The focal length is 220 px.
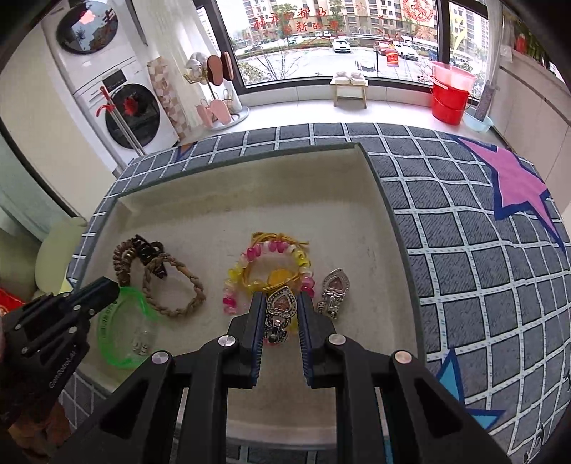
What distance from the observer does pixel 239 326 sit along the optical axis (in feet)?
0.29

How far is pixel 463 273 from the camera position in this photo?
0.12 metres

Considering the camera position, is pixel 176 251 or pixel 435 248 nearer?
pixel 435 248

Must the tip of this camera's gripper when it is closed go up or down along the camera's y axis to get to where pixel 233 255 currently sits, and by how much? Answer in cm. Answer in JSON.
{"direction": "up", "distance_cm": 2.7}

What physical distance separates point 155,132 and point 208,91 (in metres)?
0.54

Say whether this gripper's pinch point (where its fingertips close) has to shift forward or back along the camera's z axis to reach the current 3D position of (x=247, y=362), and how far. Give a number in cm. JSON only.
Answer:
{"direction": "back", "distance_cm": 6.1}

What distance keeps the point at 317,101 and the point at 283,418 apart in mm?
1881

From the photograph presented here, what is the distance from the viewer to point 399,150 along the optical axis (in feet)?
0.67

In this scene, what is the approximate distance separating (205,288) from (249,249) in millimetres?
47

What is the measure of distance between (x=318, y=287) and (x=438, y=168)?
7.31 inches

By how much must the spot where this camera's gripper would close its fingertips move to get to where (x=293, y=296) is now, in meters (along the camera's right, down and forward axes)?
(0.007, -0.004, 0.002)

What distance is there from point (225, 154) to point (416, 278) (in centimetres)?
25.2

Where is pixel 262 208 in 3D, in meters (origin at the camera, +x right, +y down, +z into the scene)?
(-0.015, -0.030, 0.191)

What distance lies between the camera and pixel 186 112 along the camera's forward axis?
146.9 centimetres

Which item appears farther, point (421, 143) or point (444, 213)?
point (421, 143)

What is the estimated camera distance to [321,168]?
18.3 centimetres

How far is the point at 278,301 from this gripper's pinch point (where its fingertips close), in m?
0.003

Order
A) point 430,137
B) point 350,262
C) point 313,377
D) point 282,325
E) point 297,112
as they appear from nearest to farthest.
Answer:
point 313,377 < point 282,325 < point 350,262 < point 430,137 < point 297,112

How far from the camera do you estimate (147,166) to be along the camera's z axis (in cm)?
30.6

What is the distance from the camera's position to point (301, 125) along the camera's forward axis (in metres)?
0.26

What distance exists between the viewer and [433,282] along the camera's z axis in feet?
0.42

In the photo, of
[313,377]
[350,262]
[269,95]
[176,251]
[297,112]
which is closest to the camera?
[313,377]

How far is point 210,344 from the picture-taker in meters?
0.07

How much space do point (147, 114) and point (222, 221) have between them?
1603 mm

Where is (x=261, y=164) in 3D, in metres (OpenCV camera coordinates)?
(-0.016, -0.071, 0.188)

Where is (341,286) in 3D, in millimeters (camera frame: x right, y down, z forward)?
(39, 27, 132)
